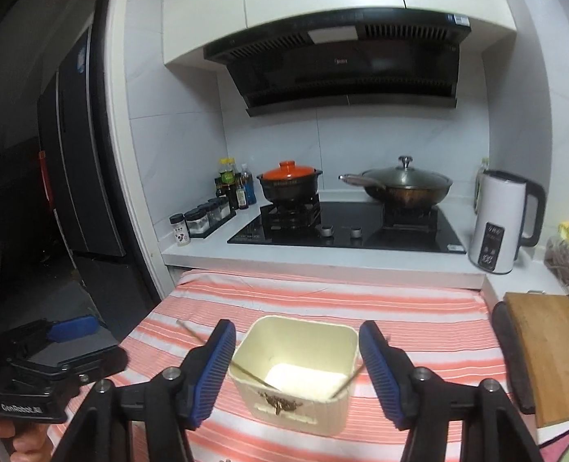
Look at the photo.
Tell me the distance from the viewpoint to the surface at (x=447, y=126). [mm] 839 mm
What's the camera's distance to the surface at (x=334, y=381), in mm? 366 mm
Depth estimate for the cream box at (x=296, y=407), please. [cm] 25.1 cm
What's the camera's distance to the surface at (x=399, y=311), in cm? 49.6 cm
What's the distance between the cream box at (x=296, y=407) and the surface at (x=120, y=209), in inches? 32.3 in
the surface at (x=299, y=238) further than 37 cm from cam Yep
